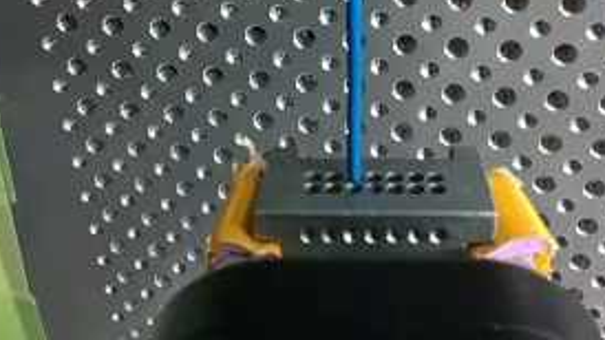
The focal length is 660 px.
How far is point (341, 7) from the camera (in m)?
0.255
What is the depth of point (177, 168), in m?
0.305
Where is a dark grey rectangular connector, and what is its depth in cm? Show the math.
Position in the image: (418, 210)
Edges: (256, 205), (490, 202)
Apparent span = √((490 − 256)² + (205 − 202)²) = 234 px
Real span ≈ 4.0 cm
Depth = focal length × real span / apparent span = 660 × 4.0 / 234 = 11.3 cm
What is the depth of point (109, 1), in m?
0.269
